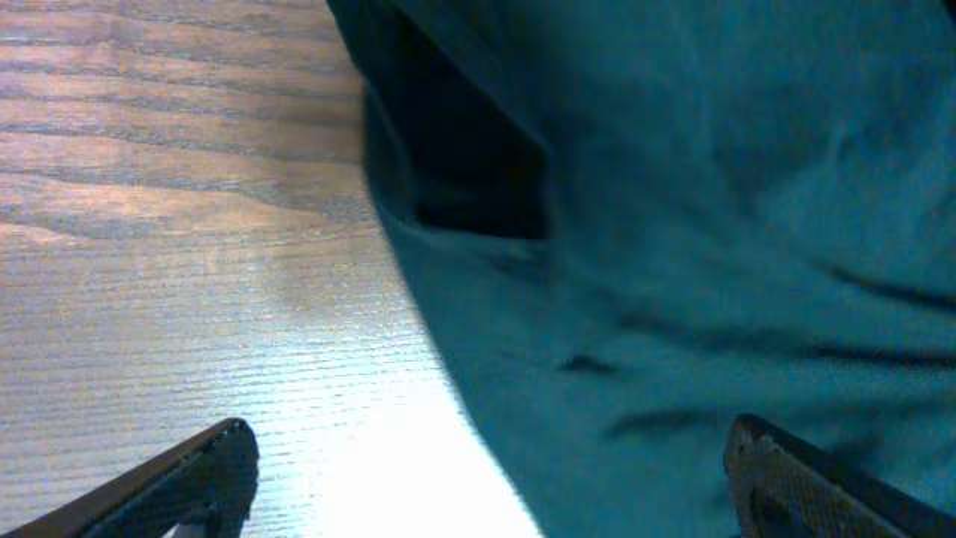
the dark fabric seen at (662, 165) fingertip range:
163 mm.
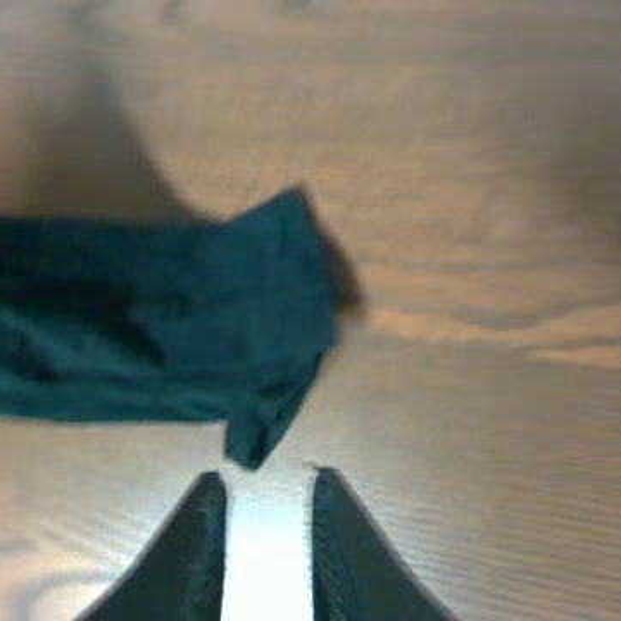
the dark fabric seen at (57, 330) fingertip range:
295 mm.
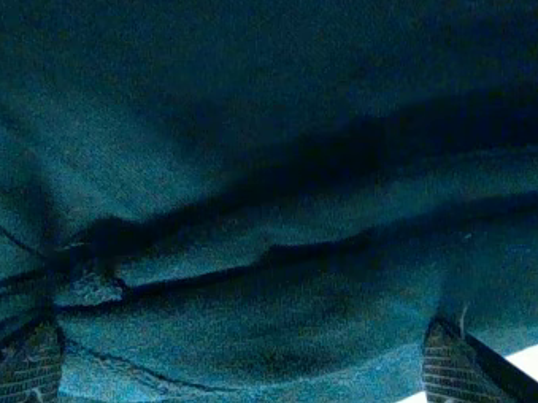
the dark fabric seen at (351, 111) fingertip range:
49 mm.
